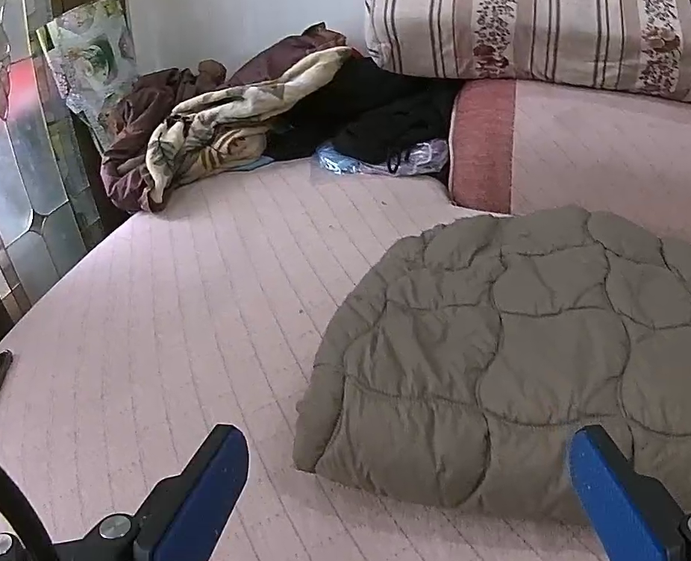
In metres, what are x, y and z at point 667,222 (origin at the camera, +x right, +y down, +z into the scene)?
(0.519, -0.103, 0.611)

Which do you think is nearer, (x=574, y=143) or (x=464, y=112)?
(x=574, y=143)

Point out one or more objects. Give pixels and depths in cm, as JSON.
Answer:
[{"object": "striped bolster", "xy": [570, 8], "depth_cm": 58.1}, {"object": "grey-brown quilted puffer garment", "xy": [592, 359], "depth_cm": 27.2}, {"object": "pink bed cover", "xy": [234, 314], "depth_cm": 51.8}]

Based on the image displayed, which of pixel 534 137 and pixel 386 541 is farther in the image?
pixel 534 137

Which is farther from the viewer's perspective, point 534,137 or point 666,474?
point 534,137

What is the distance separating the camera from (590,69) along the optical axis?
61.8cm

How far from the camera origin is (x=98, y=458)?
0.354 meters

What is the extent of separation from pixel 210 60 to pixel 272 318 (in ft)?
2.777

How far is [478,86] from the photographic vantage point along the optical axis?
0.729 metres

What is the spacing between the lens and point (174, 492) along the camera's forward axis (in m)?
0.086

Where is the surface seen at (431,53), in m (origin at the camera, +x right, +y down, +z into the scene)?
(0.136, -0.393, 0.712)

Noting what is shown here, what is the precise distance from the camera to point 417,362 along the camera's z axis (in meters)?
0.303

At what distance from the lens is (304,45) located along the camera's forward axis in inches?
34.38

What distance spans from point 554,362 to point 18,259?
1.061 metres

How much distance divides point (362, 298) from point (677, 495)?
29.3 cm

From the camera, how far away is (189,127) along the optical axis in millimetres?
801

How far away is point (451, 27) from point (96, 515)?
0.794 meters

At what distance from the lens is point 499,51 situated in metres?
0.662
